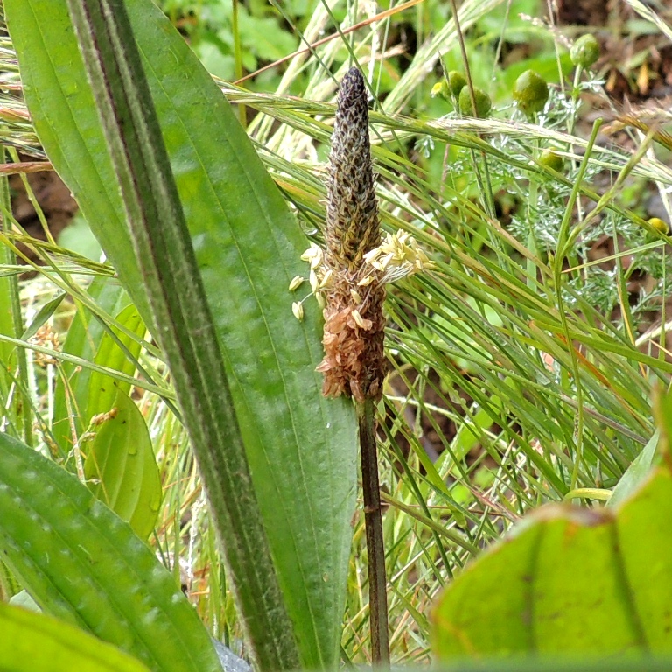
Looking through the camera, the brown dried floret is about 18 cm away.
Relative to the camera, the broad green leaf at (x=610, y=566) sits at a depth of 12 cm.
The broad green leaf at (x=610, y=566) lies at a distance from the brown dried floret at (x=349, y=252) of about 7 cm.
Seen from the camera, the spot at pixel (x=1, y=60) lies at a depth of 22 cm.
